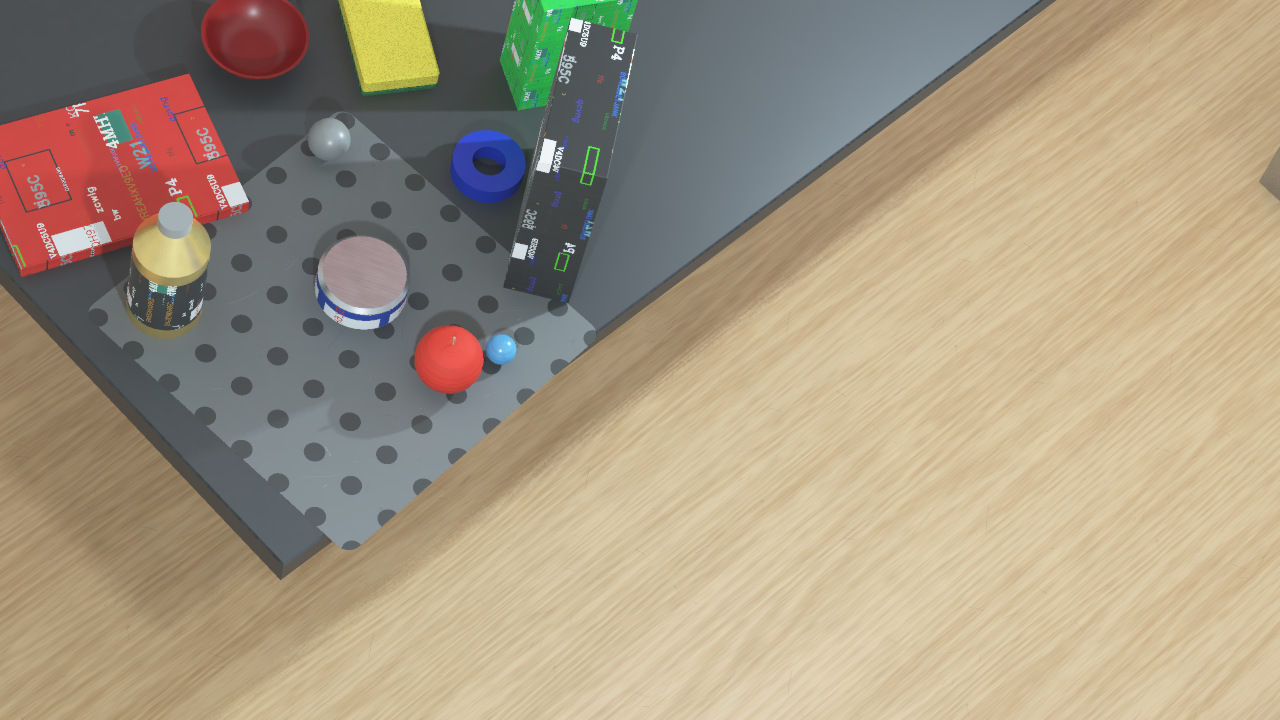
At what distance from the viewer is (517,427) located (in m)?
4.224

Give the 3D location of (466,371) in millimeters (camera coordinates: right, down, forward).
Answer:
(-156, 10, 3332)

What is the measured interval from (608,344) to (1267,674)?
84.3 centimetres

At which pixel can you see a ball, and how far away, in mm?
(329, 139), 3443 mm

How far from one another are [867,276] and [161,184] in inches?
48.39

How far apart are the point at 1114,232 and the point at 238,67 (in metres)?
1.391

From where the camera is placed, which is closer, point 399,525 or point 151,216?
point 151,216

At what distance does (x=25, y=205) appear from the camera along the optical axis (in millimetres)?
3374

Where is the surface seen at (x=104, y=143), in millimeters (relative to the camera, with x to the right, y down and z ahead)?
(-493, -199, 3422)

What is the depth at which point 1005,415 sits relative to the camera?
4.349 meters

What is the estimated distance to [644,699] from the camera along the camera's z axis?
4.080m

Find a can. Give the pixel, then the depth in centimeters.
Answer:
(362, 282), 337.3 centimeters

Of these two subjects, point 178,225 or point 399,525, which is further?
point 399,525

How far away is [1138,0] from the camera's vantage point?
469.6cm

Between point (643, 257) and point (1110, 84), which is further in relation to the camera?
point (1110, 84)

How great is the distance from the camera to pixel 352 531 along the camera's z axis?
3.283 metres

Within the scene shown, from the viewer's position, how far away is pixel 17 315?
418.2cm

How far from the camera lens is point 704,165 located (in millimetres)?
3548

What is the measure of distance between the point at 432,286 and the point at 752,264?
40.18 inches
